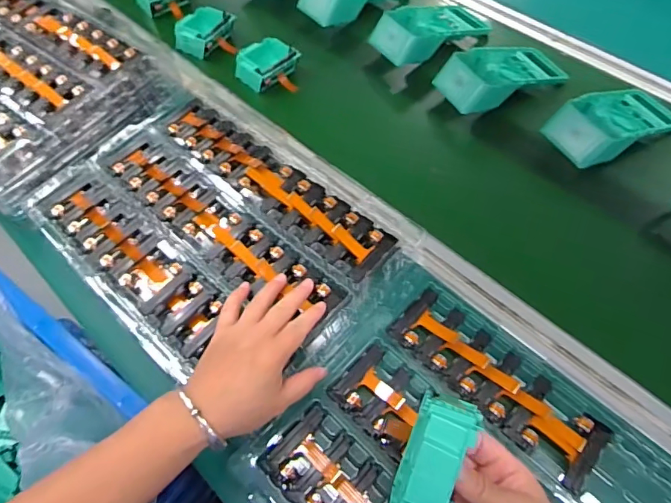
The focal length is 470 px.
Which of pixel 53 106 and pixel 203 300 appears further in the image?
pixel 53 106

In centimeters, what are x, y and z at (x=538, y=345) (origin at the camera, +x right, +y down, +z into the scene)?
(20.3, 9.4, 46.6)

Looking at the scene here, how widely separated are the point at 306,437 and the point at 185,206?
0.934 ft

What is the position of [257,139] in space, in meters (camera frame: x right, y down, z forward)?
(-0.097, -0.138, 0.575)

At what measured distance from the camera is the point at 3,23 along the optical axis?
2.140 feet

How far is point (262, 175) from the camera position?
54.4cm

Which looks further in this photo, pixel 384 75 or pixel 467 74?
pixel 384 75

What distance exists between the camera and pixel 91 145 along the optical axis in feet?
1.90

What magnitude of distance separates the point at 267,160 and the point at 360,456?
1.116 ft

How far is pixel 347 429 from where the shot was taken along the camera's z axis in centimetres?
41.9

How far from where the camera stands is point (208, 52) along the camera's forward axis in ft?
2.35

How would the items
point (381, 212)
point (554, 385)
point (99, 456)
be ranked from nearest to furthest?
1. point (99, 456)
2. point (554, 385)
3. point (381, 212)

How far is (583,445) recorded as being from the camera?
40.6cm

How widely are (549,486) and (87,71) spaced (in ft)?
2.24

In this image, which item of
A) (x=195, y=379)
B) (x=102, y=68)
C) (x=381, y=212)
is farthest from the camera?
(x=102, y=68)

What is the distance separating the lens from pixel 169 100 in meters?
0.62

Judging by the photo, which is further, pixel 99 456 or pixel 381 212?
pixel 381 212

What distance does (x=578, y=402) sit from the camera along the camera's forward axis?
0.43 metres

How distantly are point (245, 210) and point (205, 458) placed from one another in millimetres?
256

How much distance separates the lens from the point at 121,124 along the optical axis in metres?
0.60

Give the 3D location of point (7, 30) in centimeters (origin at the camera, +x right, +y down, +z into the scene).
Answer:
(-45.3, -30.4, 64.3)

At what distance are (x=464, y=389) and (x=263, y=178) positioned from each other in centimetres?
31.4

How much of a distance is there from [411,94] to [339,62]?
125 millimetres
